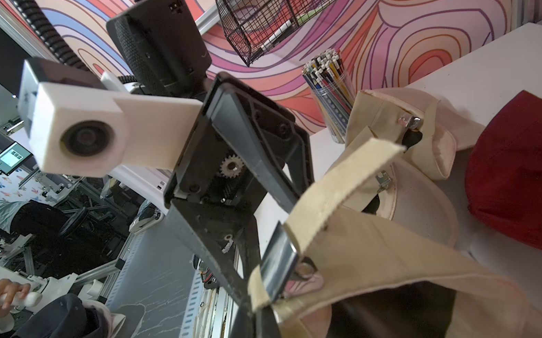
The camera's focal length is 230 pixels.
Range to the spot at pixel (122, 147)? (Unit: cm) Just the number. 11.9
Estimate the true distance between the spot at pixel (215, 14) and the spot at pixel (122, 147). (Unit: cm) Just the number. 52.5
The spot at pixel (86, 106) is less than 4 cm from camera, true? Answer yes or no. no
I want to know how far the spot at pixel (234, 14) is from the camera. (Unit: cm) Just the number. 51.5
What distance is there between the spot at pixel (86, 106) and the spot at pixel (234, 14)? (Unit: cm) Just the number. 50.7
